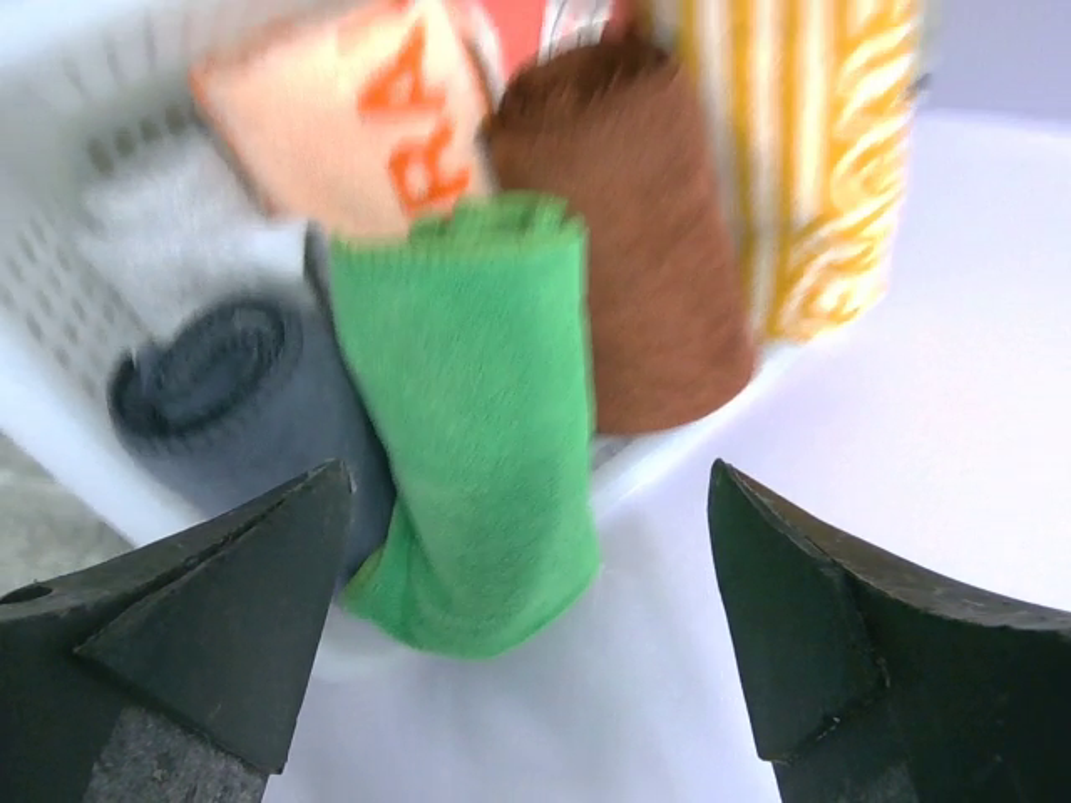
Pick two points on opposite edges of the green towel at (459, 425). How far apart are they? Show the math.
Physical span ≈ 6.7 cm
Endpoints: (378, 429), (591, 421)
Span in the image = sqrt((591 - 378)^2 + (429 - 421)^2) = 213 px
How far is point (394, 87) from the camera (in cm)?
19.8
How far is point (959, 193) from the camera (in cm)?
45.0
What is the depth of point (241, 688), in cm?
9.9
